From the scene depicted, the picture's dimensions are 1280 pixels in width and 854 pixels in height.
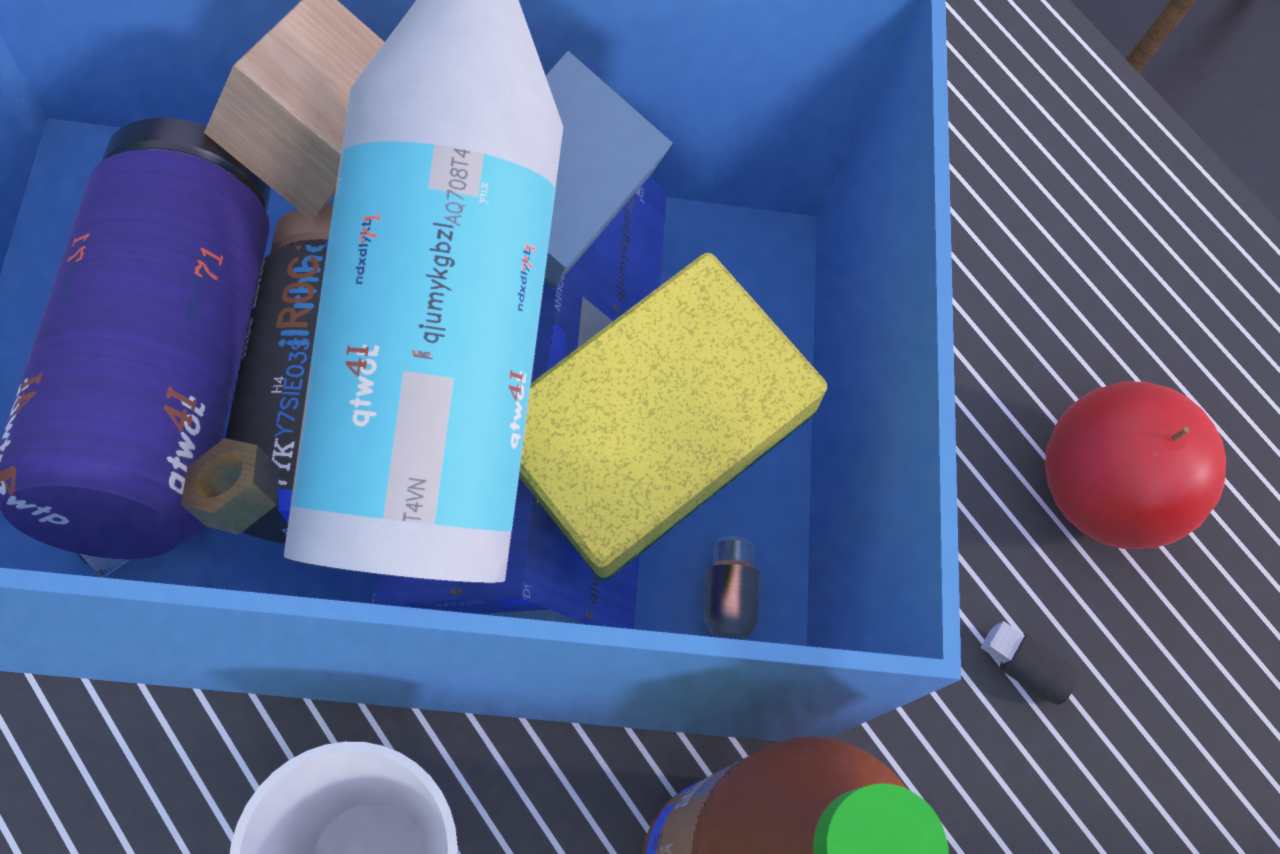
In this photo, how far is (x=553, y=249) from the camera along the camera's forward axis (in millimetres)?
415

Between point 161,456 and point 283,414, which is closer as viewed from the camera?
point 161,456

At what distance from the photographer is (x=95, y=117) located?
0.569 m

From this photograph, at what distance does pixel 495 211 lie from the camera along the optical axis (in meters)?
0.350

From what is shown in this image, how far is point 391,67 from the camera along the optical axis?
1.153ft

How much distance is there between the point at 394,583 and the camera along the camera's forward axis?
448mm

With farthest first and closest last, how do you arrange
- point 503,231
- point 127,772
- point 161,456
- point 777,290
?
1. point 777,290
2. point 127,772
3. point 161,456
4. point 503,231

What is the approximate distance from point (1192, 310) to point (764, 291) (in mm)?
220

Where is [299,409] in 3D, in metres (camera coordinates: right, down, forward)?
(-0.120, -0.006, 0.429)

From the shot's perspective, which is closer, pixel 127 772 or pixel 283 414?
pixel 283 414

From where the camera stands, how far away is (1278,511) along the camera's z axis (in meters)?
0.579

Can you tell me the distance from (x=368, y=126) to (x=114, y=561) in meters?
0.235

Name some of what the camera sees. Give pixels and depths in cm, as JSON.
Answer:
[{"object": "plug", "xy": [732, 590], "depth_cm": 50.7}]

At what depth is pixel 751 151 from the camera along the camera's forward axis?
1.825ft

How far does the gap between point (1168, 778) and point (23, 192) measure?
0.572 meters

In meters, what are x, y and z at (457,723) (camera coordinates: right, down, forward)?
(-0.075, 0.122, 0.500)

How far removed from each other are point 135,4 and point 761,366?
0.297 metres

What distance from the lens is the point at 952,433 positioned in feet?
1.261
